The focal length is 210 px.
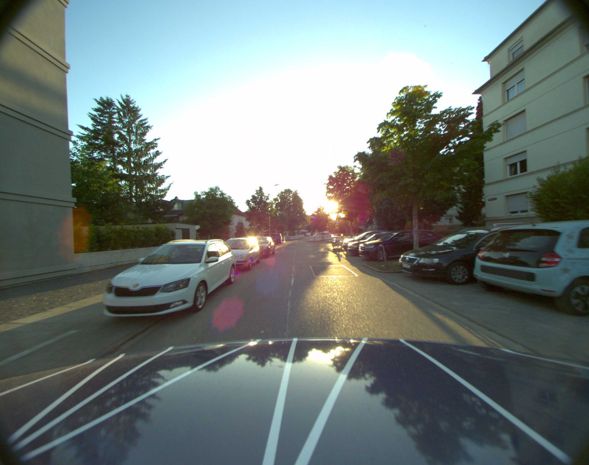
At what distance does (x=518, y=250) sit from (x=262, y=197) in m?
26.6

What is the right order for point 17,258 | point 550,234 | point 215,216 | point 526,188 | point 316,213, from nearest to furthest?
1. point 550,234
2. point 17,258
3. point 526,188
4. point 215,216
5. point 316,213

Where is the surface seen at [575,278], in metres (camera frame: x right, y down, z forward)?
(4.47, 0.69, 3.30)

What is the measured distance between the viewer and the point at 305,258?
1377 centimetres

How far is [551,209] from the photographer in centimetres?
950

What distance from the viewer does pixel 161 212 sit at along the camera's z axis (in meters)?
33.4

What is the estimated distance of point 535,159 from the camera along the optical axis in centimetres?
1442

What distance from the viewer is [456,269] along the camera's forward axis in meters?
5.37

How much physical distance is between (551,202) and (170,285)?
51.5ft

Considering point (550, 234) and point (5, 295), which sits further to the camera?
point (5, 295)

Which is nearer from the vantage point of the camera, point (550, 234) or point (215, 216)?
point (550, 234)

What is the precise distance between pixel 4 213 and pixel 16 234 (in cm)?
75

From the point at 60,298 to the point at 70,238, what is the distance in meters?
4.17

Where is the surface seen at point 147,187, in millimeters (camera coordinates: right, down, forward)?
(-23062, -7314, 32214)

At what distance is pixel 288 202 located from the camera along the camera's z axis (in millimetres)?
69917

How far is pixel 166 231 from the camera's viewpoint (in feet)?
52.3

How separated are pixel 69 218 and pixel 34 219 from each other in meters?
1.18

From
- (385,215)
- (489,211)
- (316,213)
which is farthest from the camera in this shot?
(316,213)

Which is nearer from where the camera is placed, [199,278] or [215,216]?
[199,278]

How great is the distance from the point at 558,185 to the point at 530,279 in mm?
10059

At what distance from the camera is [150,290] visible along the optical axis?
12.1 ft

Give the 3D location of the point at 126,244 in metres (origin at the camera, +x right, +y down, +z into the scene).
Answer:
(-9.97, 0.56, 12.22)

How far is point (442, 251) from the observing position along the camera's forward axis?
6.34 m
